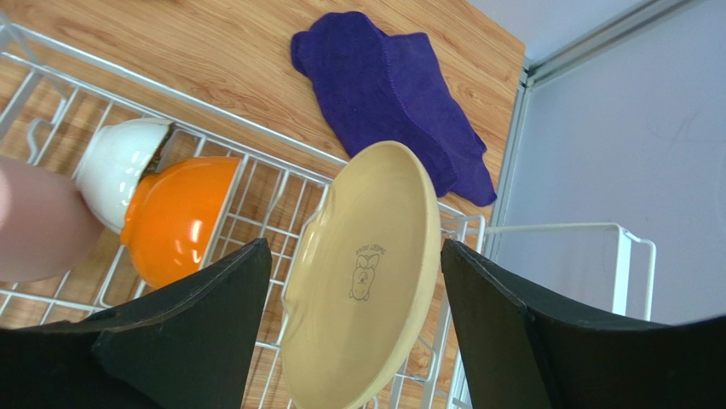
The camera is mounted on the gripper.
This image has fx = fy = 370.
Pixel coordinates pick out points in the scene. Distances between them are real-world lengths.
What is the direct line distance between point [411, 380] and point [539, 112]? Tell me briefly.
0.487 metres or so.

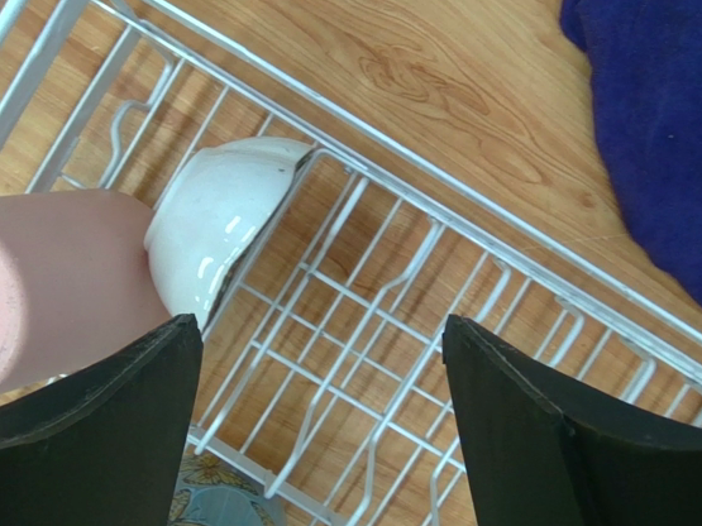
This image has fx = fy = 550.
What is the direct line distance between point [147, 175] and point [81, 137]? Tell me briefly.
0.045 metres or so.

